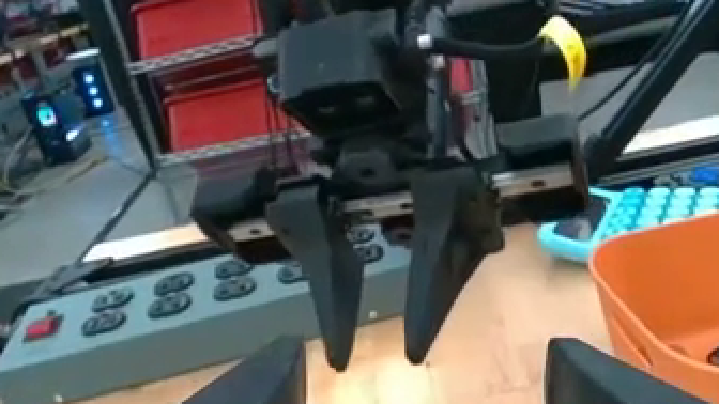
Depth comparison between the spot at 86,84 and the spot at 399,219: which is farther? Tell me briefly.
The spot at 86,84, I'd say.
Checking: how far is the spot at 165,163 from my camera right now? Tell me briefly.
Roughly 2.66 meters.
Depth to the spot at 548,263, please. Tell me briefly.
Estimated at 0.55 meters.
Need to know the nearer one: the spot at 266,161 or the spot at 411,116. Answer in a sentence.
The nearer one is the spot at 411,116.
Using depth, how far is the spot at 165,163 from the spot at 548,263? Tell me briefly.
Close to 2.29 meters.
